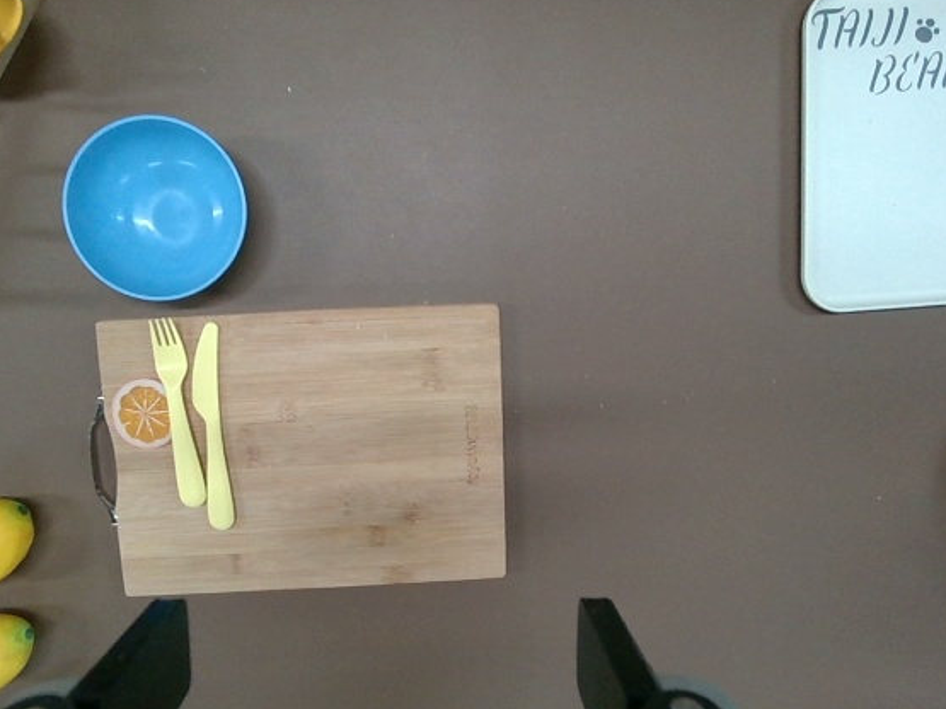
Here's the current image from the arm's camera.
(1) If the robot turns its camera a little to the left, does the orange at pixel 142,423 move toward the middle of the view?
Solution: yes
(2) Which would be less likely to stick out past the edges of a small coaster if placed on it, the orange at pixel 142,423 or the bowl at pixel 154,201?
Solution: the orange
